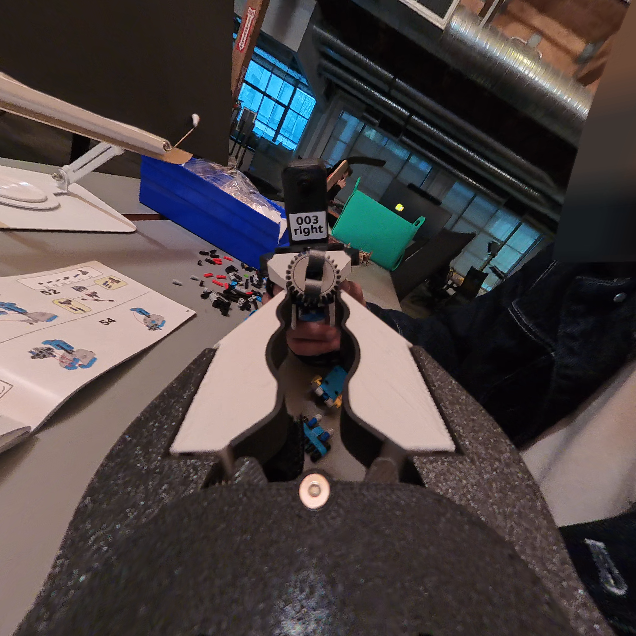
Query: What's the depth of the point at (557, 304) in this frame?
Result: Maybe 0.281 m.
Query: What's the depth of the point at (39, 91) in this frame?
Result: Maybe 0.235 m.
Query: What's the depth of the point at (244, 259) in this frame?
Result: Maybe 0.519 m.
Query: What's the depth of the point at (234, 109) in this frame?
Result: Maybe 3.590 m.
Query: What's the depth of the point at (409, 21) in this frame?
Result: Maybe 2.692 m.
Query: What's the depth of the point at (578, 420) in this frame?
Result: Maybe 0.254 m.
